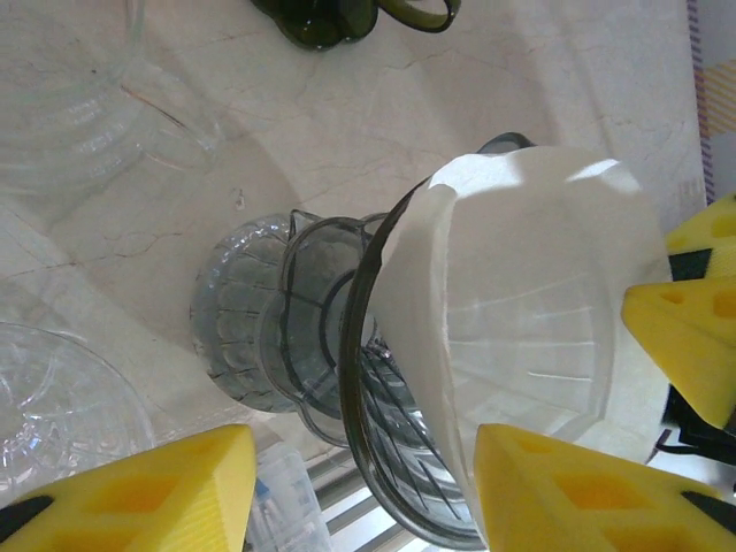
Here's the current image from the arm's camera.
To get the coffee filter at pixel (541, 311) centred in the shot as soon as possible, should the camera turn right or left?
right

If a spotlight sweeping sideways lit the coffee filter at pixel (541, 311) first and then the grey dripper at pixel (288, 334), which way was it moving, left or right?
left

